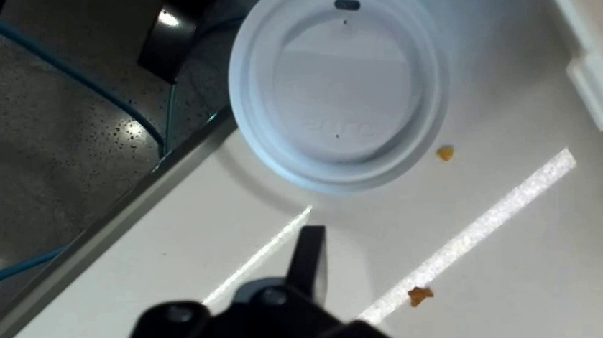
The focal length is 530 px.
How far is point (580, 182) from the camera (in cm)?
25.1
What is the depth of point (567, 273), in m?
0.263
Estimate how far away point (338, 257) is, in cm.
26.1
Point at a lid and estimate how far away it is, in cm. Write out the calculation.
Pixel: (339, 80)
Edges: (234, 113), (438, 48)
Span in the image = √((438 - 234)² + (113 - 48)²) = 214 px
Actual span ≈ 9.1 cm
Depth = focal length × actual span / span in the image = 530 × 9.1 / 214 = 22.5 cm
